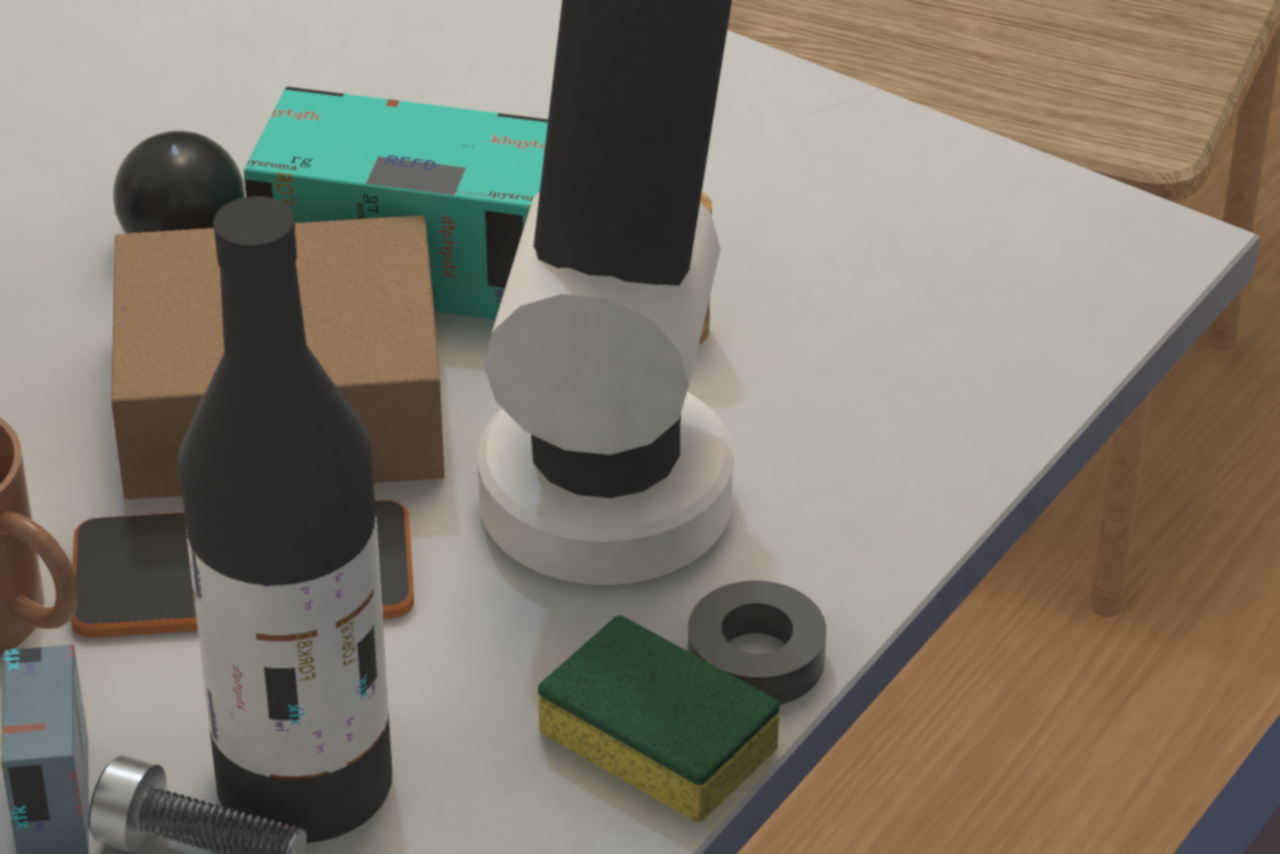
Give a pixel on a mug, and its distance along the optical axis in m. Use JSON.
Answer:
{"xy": [24, 558], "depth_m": 1.487}

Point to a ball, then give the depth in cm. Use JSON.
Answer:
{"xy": [175, 183], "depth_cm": 167.2}

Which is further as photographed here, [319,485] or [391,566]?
[391,566]

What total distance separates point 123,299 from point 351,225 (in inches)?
4.71

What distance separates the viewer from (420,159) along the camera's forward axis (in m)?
1.659

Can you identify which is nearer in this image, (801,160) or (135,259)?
(135,259)

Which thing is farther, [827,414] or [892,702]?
[892,702]

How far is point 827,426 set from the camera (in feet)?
5.320

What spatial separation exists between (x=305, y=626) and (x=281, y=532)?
52 millimetres

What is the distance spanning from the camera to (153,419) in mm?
1549

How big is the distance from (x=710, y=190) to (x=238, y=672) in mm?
507

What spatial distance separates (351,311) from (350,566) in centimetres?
28.1

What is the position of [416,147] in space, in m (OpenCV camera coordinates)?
(-0.111, -0.139, 1.666)

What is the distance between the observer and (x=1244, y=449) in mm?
2978

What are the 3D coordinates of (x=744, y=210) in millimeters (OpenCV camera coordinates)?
(55, -113, 1752)

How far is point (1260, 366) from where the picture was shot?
3.065 m

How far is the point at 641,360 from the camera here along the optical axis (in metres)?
1.454

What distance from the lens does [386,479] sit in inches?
62.52

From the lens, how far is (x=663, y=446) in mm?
1526
